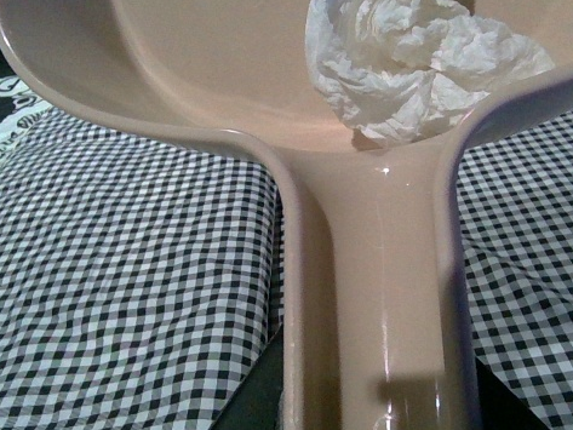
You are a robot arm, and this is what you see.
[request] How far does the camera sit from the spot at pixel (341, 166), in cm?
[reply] ~10.2 centimeters
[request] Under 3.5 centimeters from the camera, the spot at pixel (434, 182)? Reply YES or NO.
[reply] NO
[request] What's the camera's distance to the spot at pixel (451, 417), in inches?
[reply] ~2.8 inches
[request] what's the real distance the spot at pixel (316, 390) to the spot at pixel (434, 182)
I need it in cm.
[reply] ~3.9 centimeters
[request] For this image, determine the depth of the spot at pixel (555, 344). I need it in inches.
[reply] ~18.3 inches
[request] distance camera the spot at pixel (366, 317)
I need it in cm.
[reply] ~8.5 centimeters
